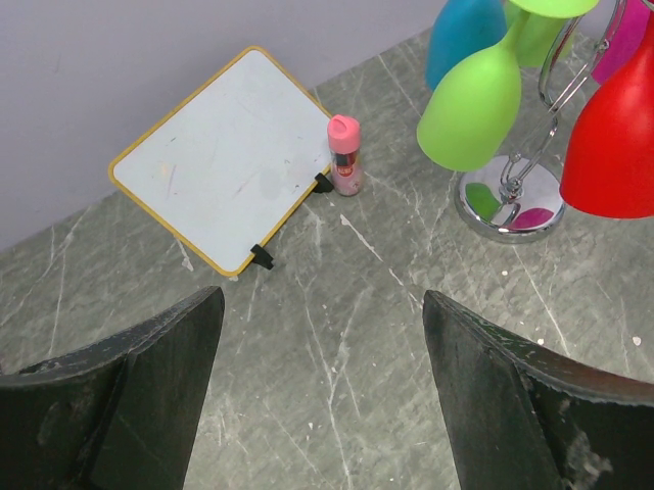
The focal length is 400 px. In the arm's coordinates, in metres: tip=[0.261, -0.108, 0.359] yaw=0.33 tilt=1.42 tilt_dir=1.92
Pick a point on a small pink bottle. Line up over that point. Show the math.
Small pink bottle: at (343, 130)
Spot straight below the gripper: (364, 428)
Offset right in the picture ≈ -0.008 m
Offset up in the picture ≈ 0.327 m
Picture right, in the arm's axes = (cos(yaw), sin(yaw)) = (cos(0.33), sin(0.33)) = (0.946, 0.324)
Picture up, in the arm's axes = (-sin(yaw), cos(yaw)) = (-0.324, 0.946)
Move = offset right × picture right + offset up × picture up = -0.008 × (0.946, 0.324) + 0.327 × (-0.324, 0.946) = (-0.114, 0.307) m
Target = tip + move = (0.261, -0.108) + (-0.114, 0.307) = (0.147, 0.199) m
Length of the move = √((-0.114)² + 0.307²) = 0.327 m
Lined up already (within 0.02 m)? 0.327 ≥ 0.02, so no
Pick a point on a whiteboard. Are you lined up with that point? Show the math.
Whiteboard: at (221, 173)
Spot straight below the gripper: (364, 428)
Offset right in the picture ≈ -0.180 m
Offset up in the picture ≈ 0.310 m
Picture right, in the arm's axes = (cos(yaw), sin(yaw)) = (cos(0.33), sin(0.33)) = (0.946, 0.324)
Picture up, in the arm's axes = (-sin(yaw), cos(yaw)) = (-0.324, 0.946)
Move = offset right × picture right + offset up × picture up = -0.180 × (0.946, 0.324) + 0.310 × (-0.324, 0.946) = (-0.271, 0.235) m
Target = tip + move = (0.261, -0.108) + (-0.271, 0.235) = (-0.010, 0.127) m
Length of the move = √((-0.271)² + 0.235²) = 0.359 m
Lined up (within 0.02 m)? 0.359 ≥ 0.02, so no
